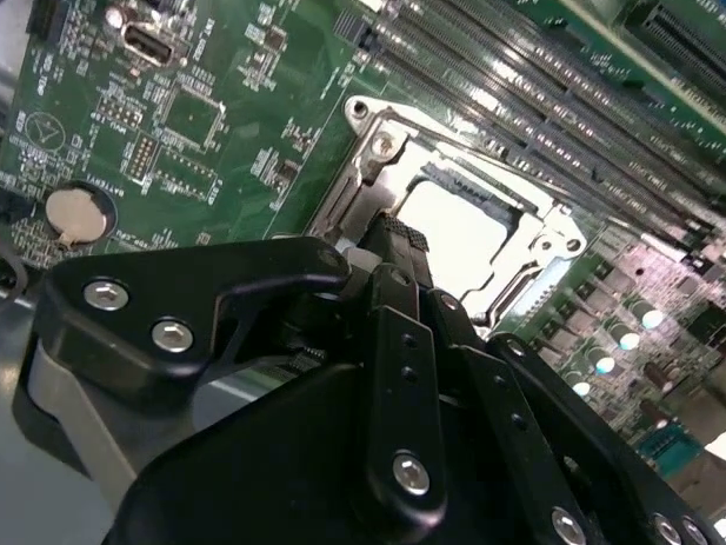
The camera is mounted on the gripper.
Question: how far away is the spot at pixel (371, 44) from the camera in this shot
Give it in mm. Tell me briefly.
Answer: In camera coordinates, the spot at pixel (371, 44) has a depth of 139 millimeters.

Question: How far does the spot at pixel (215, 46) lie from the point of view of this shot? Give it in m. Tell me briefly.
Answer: Measured from the camera, the spot at pixel (215, 46) is 0.143 meters away.

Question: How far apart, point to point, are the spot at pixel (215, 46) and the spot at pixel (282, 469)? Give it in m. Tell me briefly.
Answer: The distance from the spot at pixel (215, 46) to the spot at pixel (282, 469) is 0.130 meters.

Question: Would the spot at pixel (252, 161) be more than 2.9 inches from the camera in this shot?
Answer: Yes.

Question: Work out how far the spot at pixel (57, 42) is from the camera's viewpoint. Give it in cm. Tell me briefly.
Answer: The spot at pixel (57, 42) is at a depth of 14.1 centimeters.

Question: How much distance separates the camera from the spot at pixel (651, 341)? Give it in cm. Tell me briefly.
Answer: In camera coordinates, the spot at pixel (651, 341) has a depth of 20.0 centimeters.

